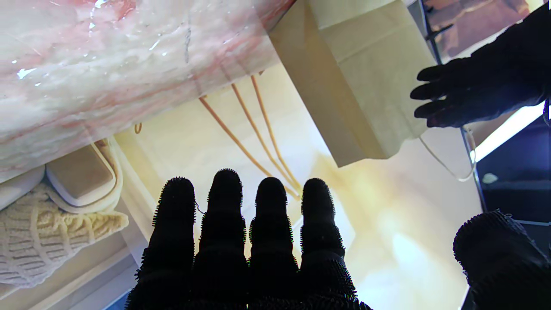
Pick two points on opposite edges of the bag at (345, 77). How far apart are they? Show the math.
True size ≈ 24.7 cm
Edge pixels: (302, 101), (423, 35)
Apparent size = √((423 − 302)² + (101 − 35)²) = 138 px
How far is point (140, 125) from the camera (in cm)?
56.4
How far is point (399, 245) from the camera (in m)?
0.83
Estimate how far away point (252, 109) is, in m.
0.70
